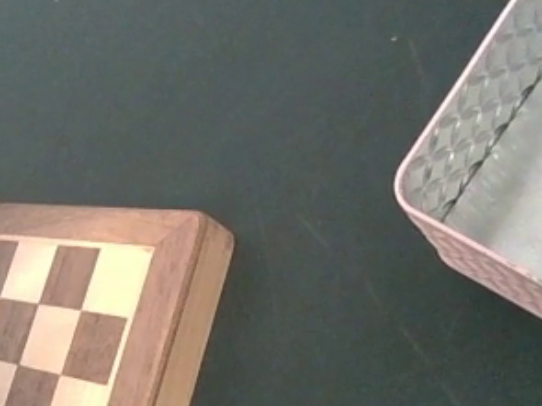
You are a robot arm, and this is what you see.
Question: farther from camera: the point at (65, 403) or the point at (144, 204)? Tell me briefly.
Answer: the point at (144, 204)

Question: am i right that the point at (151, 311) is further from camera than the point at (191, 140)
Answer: No

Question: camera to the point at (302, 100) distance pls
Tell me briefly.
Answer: The depth is 34.6cm.

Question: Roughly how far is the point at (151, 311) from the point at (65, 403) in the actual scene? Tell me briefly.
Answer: Around 5.8cm, point to point.

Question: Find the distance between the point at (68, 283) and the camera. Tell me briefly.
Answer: The depth is 33.8cm.

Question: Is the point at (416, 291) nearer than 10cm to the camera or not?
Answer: No

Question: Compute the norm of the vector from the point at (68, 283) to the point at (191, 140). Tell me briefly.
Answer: 9.5cm

